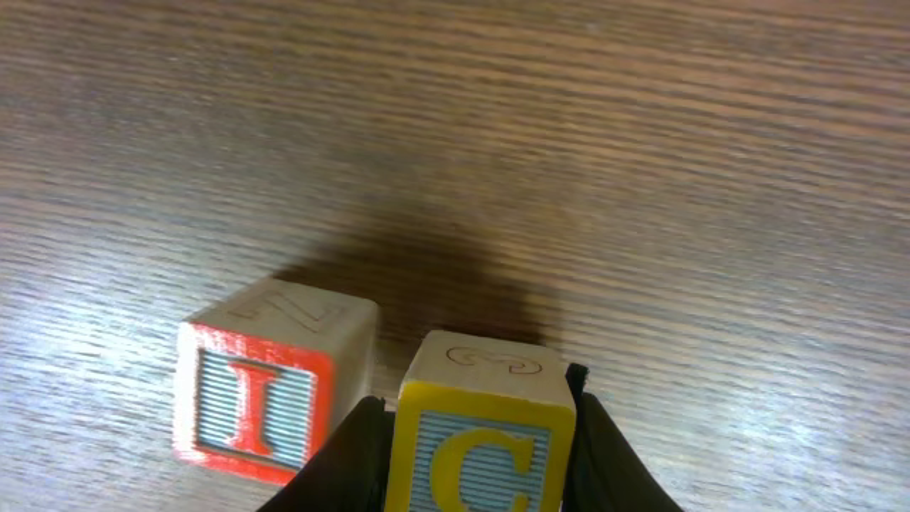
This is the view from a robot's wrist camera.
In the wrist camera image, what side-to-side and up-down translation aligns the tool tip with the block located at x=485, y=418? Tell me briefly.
Needs 0.2 inches right and 0.6 inches up to point at the block located at x=485, y=418.
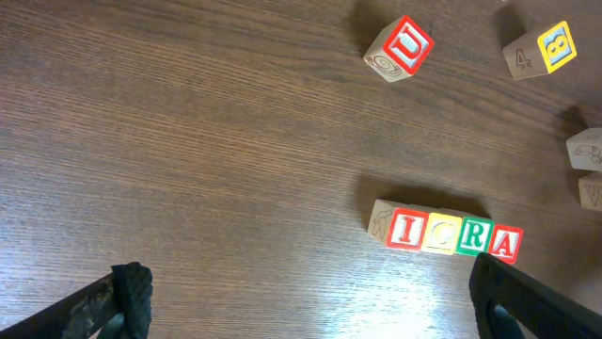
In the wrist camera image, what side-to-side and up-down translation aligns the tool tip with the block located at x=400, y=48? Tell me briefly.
Needs 2.7 inches right and 2.2 inches up to point at the block located at x=400, y=48.
